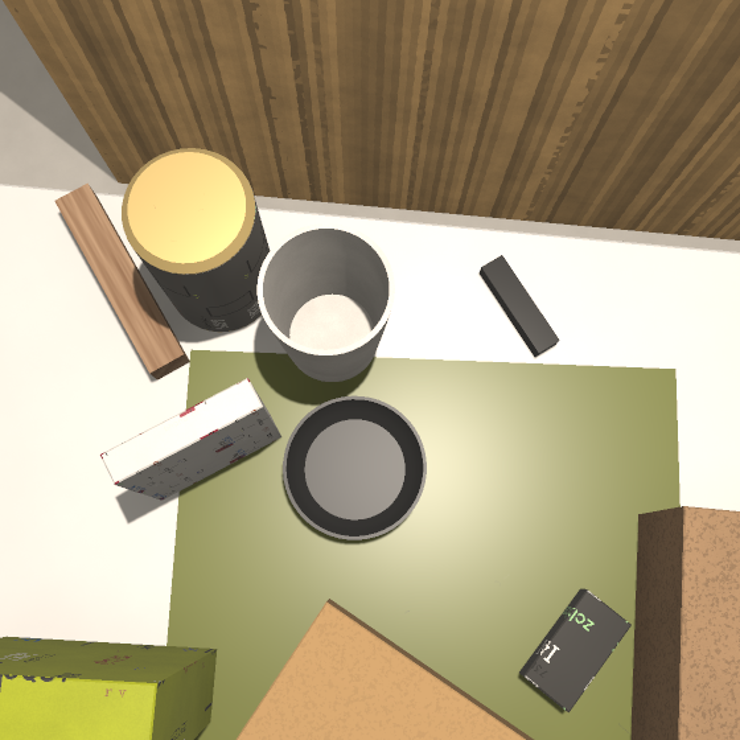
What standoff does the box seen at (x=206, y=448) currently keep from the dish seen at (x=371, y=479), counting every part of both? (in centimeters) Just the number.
0.6
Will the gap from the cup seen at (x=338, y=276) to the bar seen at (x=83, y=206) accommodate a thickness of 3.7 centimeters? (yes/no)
yes
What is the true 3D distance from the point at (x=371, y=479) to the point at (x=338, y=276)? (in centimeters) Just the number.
12.0
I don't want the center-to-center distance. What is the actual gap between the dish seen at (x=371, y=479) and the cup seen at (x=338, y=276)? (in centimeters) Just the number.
1.2
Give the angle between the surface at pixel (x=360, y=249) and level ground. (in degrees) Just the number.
87
